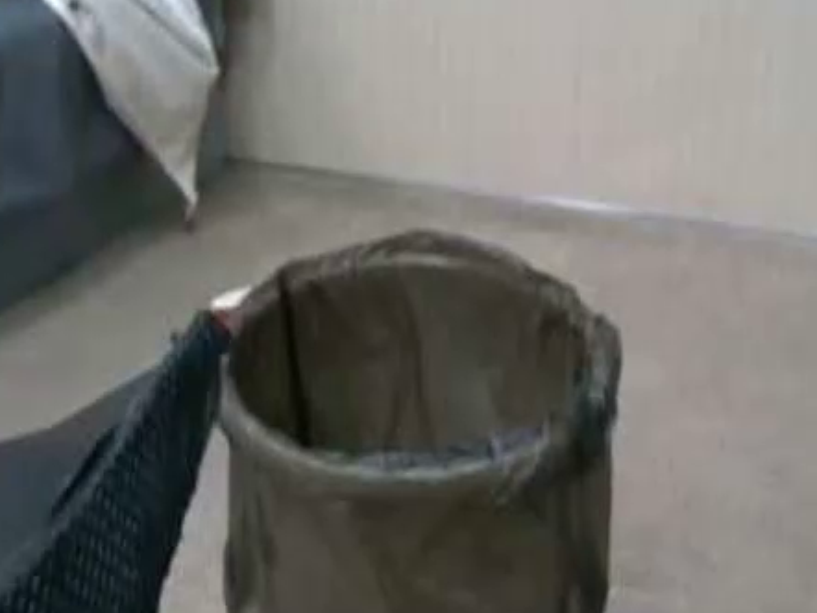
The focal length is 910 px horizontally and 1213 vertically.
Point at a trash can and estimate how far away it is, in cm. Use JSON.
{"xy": [420, 390], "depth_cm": 66.7}
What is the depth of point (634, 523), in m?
0.874
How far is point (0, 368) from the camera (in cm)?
103.1
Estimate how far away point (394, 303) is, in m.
0.648
